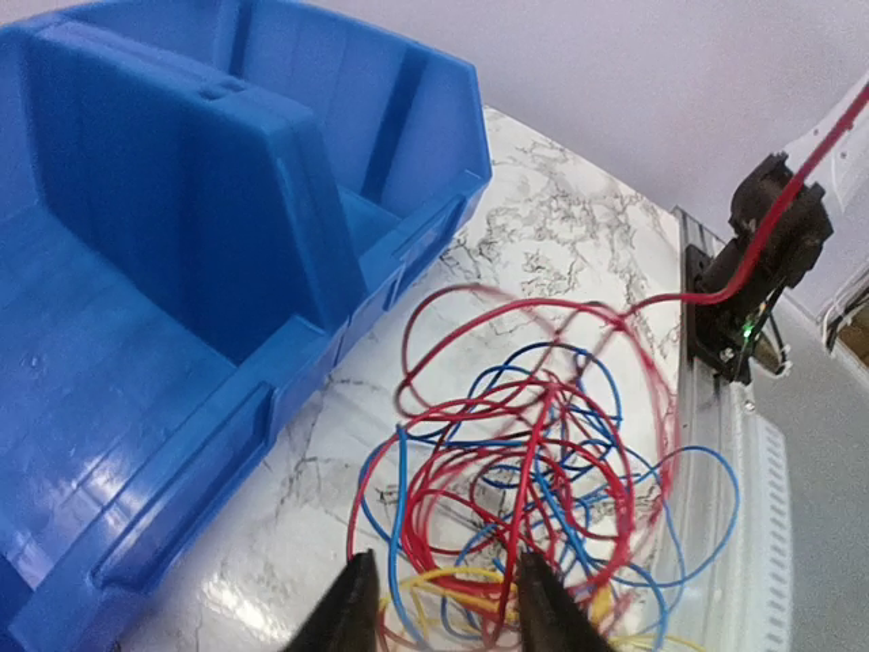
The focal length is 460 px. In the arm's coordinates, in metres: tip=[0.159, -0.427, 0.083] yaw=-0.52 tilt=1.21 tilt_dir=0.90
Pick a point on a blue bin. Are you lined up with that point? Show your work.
Blue bin: at (234, 175)
Where the gripper would land, going straight down: (377, 612)
Offset right in the picture ≈ -0.076 m
Offset up in the picture ≈ 0.094 m
Picture right, in the arm's axes = (cos(yaw), sin(yaw)) = (cos(-0.52), sin(-0.52)) = (0.868, -0.497)
Picture up, in the arm's axes = (-sin(yaw), cos(yaw)) = (0.497, 0.868)
Move = offset right × picture right + offset up × picture up = -0.076 × (0.868, -0.497) + 0.094 × (0.497, 0.868) = (-0.019, 0.119) m
Target = tip + move = (0.159, -0.427) + (-0.019, 0.119) = (0.140, -0.308) m
Distance to move = √((-0.019)² + 0.119²) = 0.121 m
Lined up (within 0.02 m)? 0.121 ≥ 0.02, so no
